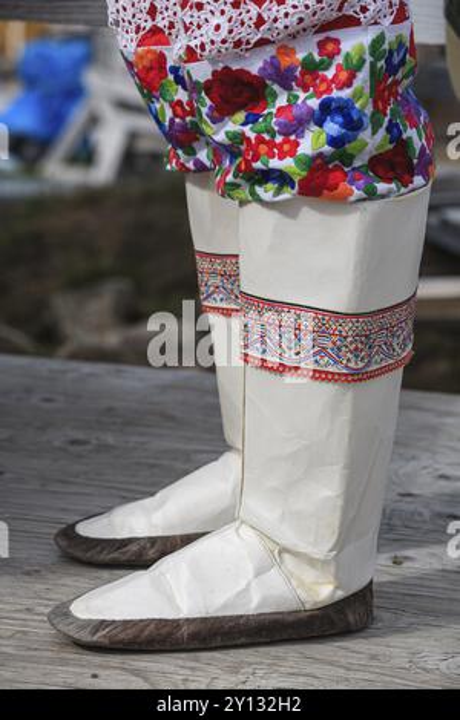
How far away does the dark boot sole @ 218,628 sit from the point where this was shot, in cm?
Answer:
176.0 centimeters
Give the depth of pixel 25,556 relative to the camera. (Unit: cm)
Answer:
195.6 centimeters
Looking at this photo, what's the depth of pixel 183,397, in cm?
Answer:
252.9 centimeters
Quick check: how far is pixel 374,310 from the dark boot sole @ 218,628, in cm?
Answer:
30.2 centimeters
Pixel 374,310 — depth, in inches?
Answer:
66.5 inches
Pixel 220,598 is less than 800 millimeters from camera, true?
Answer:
No
